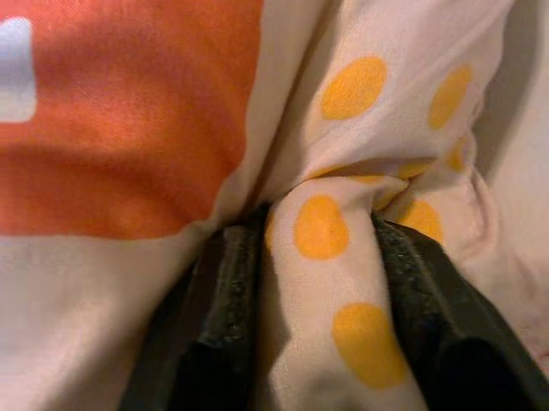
Depth estimate for the spot at pixel 389,56, please.
[A] 1.8 centimeters
[B] 8.4 centimeters
[C] 3.9 centimeters
-> B
Distance from the spot at pixel 358,205 to the spot at pixel 305,227?
-> 1.5 centimeters
How far is the spot at pixel 345,243 from me, looking through this camera?
[A] 7.3 centimeters
[B] 23.0 centimeters
[C] 12.9 centimeters
-> A
The spot at pixel 452,64 is how far from the camera?
[A] 16.2 centimeters
[B] 8.6 centimeters
-> B
